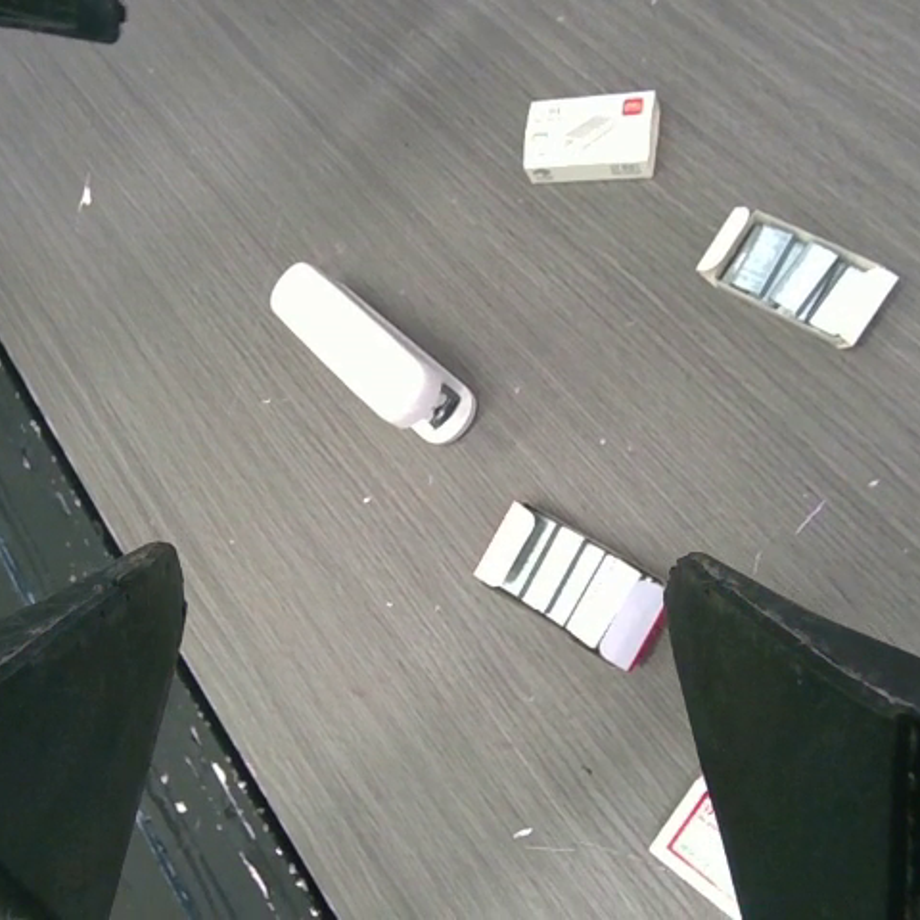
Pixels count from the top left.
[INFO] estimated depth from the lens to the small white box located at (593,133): 348 millimetres
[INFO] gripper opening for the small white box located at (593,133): 34 millimetres
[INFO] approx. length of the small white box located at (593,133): 57 millimetres
